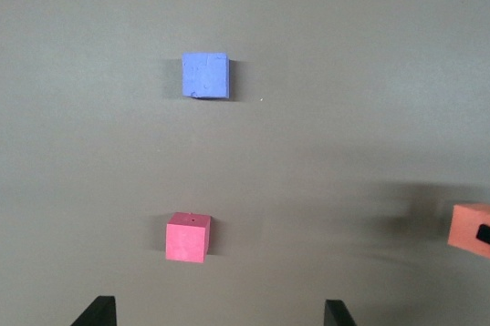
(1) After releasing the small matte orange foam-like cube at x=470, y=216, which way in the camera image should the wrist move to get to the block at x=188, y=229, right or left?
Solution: left
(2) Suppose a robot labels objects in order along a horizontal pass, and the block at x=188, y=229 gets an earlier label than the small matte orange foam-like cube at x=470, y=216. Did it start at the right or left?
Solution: left
